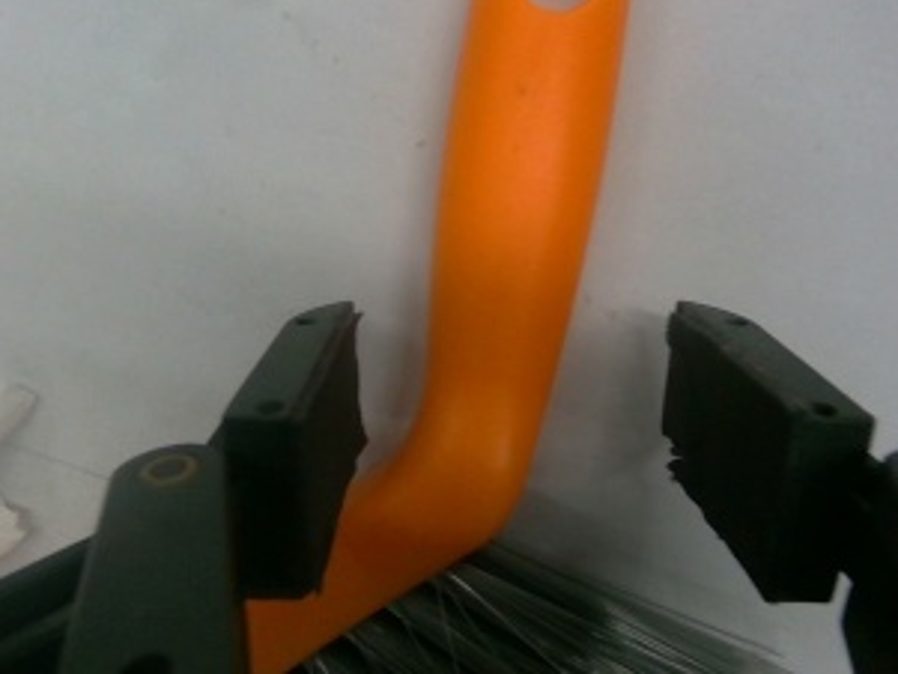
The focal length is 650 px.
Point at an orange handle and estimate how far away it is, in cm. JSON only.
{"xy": [428, 508], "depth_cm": 9.6}
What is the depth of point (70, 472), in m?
0.12
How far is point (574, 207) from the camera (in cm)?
9.7
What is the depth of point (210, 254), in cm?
11.3
